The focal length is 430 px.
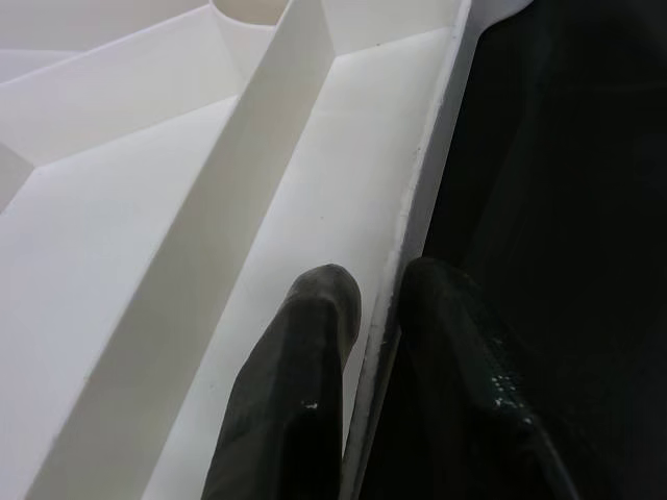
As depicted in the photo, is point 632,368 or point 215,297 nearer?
point 632,368

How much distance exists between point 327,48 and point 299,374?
189 millimetres

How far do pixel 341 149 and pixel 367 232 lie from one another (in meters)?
0.053

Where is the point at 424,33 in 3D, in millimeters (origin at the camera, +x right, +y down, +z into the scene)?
(40, -102, 192)

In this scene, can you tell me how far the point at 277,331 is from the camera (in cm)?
6.9

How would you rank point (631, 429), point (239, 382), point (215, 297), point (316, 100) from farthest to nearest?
point (316, 100)
point (215, 297)
point (631, 429)
point (239, 382)

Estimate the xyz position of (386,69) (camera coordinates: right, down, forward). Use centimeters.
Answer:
(2.2, -8.5, 19.2)

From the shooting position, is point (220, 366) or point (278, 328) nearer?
point (278, 328)

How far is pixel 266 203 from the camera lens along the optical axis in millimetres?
174

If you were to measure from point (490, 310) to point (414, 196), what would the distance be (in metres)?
0.053

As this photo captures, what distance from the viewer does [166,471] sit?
12.5cm

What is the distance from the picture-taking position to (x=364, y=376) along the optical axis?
0.077 meters

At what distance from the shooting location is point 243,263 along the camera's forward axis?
164mm

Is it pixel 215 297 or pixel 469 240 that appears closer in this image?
pixel 469 240

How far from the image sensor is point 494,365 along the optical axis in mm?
61

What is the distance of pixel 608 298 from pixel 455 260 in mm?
39

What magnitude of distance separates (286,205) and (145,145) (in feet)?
0.375

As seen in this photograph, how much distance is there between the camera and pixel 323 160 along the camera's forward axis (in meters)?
0.182

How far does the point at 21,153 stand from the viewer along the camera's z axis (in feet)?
0.814

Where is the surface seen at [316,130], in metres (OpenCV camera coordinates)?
(-0.010, -0.056, 0.191)

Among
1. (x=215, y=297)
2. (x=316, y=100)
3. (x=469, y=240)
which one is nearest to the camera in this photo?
(x=469, y=240)

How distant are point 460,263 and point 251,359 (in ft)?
0.220

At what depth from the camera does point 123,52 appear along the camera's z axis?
21.6 centimetres
